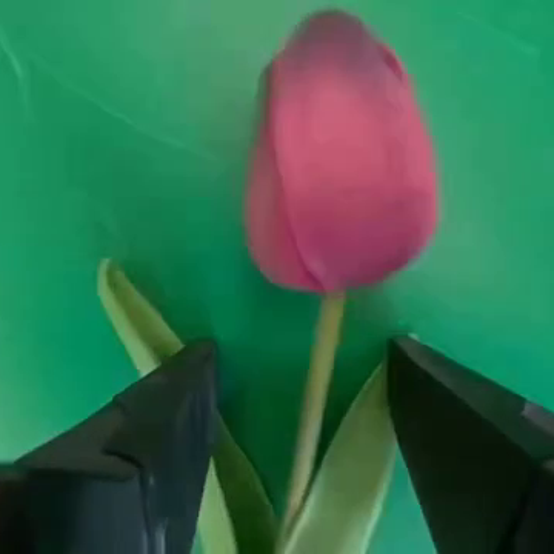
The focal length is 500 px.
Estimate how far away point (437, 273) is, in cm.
10.8
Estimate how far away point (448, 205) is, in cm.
10.7
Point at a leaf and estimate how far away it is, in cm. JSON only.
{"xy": [333, 528], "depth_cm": 10.3}
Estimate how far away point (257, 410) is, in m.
0.11
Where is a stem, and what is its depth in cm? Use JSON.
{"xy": [316, 368], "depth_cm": 10.7}
